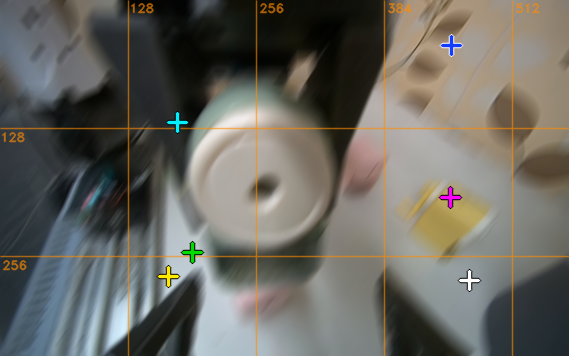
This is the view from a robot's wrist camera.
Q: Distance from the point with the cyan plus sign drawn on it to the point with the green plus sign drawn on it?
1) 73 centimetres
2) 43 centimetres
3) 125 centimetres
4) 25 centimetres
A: 4
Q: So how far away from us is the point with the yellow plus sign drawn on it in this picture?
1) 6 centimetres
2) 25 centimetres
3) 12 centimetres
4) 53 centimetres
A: 2
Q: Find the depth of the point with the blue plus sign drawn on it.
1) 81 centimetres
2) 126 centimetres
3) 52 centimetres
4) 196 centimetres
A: 3
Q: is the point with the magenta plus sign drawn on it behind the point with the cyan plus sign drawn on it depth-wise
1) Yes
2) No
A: 1
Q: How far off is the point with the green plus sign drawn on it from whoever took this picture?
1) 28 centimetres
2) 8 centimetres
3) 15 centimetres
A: 1
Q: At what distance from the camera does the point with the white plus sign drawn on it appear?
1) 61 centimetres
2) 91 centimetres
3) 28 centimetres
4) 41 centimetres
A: 3
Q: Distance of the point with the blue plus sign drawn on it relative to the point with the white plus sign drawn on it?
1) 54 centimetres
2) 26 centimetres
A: 1
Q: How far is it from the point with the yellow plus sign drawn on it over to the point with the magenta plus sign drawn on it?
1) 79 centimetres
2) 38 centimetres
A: 2
